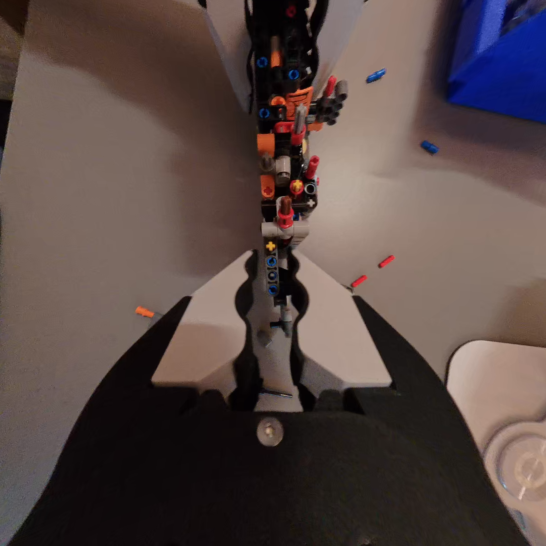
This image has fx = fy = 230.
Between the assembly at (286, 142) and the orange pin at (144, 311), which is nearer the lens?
assembly

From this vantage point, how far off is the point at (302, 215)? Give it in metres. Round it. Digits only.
0.13

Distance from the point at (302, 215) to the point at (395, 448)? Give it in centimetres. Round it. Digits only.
11

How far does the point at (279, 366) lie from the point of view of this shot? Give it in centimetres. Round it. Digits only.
22

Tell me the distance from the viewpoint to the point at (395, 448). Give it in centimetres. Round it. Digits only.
5

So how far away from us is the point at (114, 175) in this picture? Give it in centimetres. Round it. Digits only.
21

